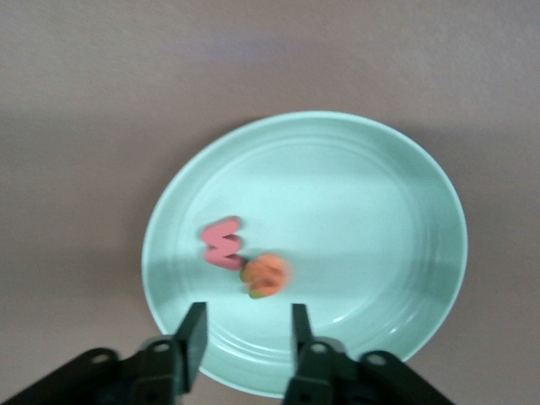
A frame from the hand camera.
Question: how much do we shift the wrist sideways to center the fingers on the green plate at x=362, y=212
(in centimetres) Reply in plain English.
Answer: It comes to 7.0 cm to the right.

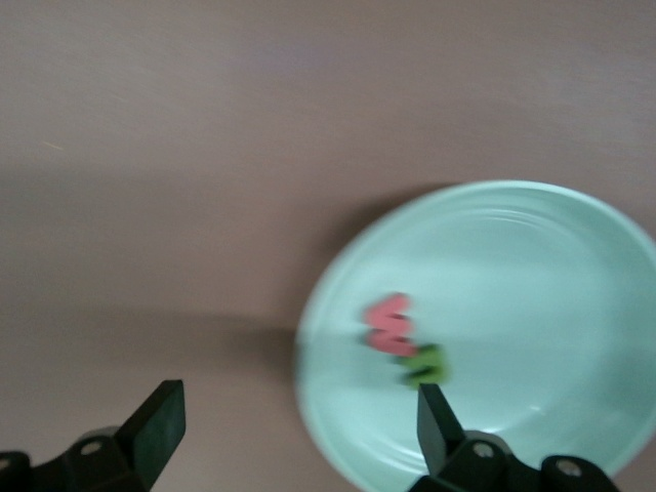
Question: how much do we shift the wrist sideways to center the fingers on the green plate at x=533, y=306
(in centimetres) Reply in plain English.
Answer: It comes to 12.5 cm to the right.

